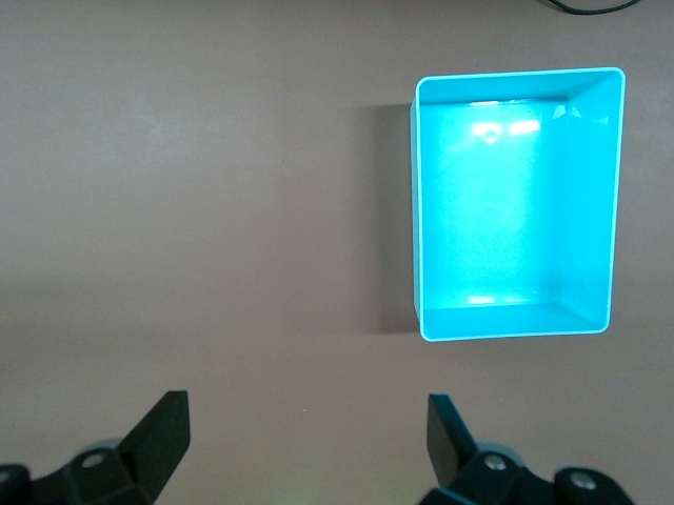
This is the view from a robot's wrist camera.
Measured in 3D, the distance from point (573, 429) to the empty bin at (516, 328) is 26.6 centimetres.
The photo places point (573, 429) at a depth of 65.3 centimetres.
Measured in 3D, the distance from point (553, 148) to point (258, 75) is 43.0 centimetres.
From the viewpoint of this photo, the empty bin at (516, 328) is 53.1 centimetres away.
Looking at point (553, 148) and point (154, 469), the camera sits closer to point (154, 469).
